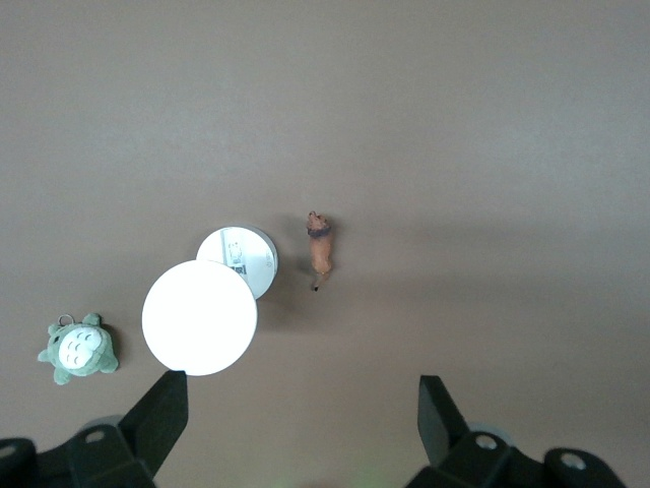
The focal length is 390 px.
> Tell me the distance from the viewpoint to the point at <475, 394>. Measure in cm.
65.7 centimetres
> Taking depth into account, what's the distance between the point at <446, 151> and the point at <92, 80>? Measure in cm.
53.0 centimetres
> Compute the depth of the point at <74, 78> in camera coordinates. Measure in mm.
568 millimetres
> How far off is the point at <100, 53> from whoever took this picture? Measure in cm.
56.2 centimetres
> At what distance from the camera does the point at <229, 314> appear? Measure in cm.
40.5 centimetres
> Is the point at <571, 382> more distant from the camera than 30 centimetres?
yes
